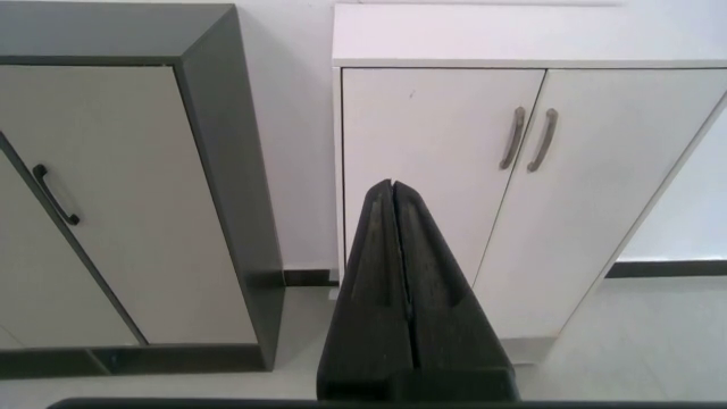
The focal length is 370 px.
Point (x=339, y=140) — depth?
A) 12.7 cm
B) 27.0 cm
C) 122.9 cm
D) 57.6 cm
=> D
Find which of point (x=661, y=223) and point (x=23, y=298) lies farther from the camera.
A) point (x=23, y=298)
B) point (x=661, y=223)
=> B
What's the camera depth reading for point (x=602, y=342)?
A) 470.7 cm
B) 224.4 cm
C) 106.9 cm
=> C
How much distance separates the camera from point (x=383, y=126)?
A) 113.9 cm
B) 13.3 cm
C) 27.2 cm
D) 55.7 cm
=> D
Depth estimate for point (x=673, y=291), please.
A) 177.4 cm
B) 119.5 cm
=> B
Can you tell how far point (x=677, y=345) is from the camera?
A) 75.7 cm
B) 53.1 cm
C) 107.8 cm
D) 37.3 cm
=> C
